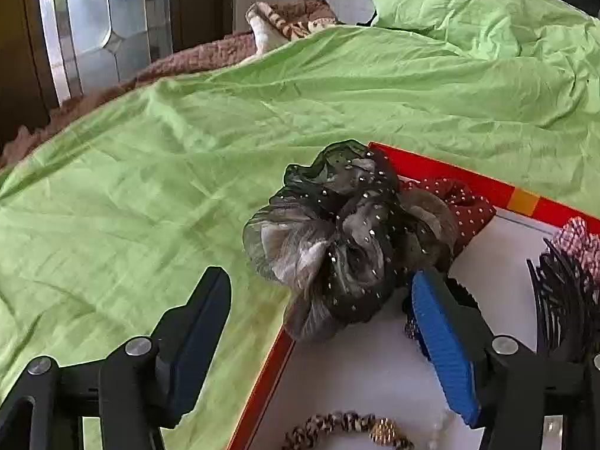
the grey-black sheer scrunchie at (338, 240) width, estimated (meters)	0.09
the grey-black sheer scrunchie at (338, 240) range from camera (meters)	0.15
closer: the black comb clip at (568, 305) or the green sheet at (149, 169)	black comb clip
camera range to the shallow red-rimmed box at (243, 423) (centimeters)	12
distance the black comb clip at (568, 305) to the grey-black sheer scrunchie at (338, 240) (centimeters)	15
